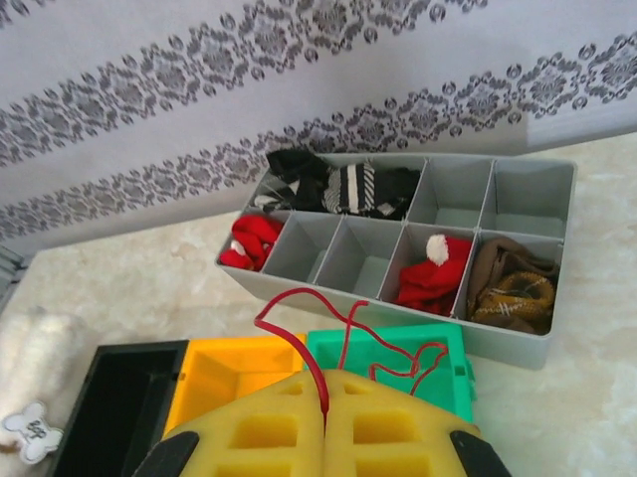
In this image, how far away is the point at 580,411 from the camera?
0.943ft

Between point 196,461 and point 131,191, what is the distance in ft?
1.92

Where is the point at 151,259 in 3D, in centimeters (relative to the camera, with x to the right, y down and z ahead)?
(-24.8, 2.6, 58.1)

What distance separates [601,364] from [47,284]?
0.76m

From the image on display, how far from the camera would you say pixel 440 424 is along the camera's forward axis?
0.215ft

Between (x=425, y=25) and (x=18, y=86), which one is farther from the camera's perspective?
(x=18, y=86)

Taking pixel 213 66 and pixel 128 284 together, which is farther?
pixel 128 284

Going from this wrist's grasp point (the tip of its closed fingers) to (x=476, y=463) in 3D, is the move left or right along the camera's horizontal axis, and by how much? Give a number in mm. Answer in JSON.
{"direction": "right", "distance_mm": 22}

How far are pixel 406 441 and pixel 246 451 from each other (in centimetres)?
3.0

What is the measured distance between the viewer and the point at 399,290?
0.34 m

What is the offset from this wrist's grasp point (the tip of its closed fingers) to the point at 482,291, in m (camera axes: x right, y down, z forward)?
(0.127, 0.003, 0.212)

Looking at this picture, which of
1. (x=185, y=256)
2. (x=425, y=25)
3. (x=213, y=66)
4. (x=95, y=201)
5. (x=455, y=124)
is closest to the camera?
(x=425, y=25)

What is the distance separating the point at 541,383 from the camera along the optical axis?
0.31 metres

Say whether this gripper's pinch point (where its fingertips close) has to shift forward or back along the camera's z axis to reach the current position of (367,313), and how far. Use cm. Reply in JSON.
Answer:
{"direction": "forward", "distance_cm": 24.8}

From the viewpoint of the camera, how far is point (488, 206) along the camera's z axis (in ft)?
1.10

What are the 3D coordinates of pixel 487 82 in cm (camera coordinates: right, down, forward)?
(16.5, -15.7, 38.1)

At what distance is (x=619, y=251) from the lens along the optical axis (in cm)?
33.7

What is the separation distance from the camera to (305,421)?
0.07m

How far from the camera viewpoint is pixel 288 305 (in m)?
0.43

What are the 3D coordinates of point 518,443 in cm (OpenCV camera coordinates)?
(15.0, 15.1, 29.1)

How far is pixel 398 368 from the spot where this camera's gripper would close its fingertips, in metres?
0.26

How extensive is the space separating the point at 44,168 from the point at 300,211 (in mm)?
400

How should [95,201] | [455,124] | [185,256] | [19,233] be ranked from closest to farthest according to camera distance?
[455,124] < [185,256] < [95,201] < [19,233]

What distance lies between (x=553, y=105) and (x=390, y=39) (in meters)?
0.18

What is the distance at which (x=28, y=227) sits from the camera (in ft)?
2.22

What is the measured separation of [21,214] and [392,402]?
0.77 metres

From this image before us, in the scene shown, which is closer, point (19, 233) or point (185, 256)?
point (185, 256)
